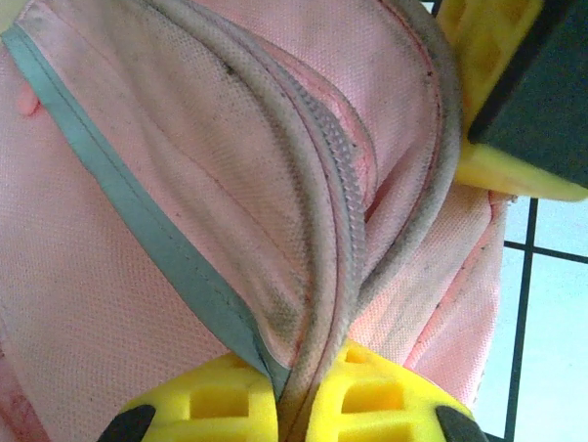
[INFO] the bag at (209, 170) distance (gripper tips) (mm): 49
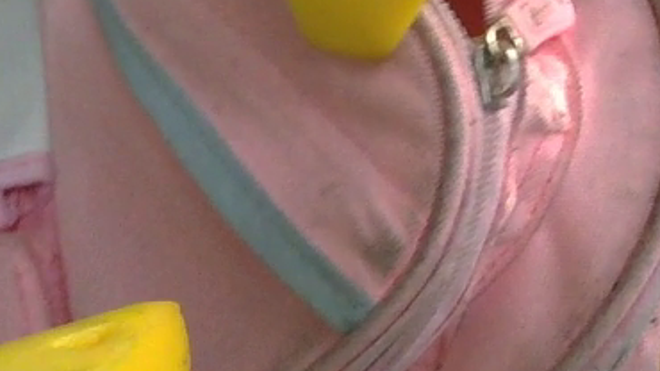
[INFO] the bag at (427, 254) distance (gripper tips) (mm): 26
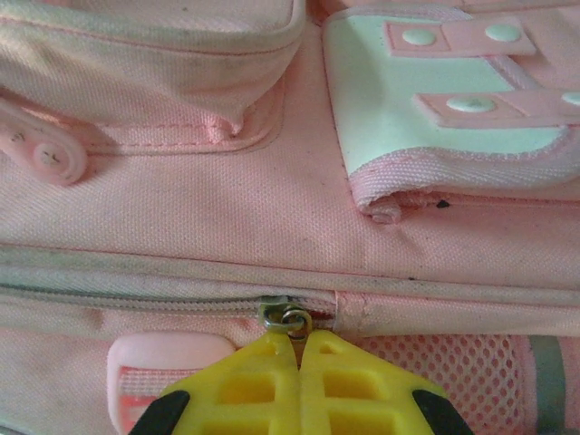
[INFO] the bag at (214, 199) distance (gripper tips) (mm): 46
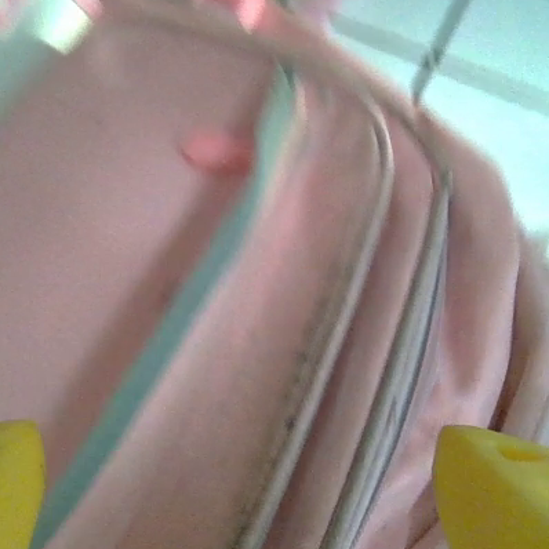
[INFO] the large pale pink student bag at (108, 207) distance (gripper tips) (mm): 115
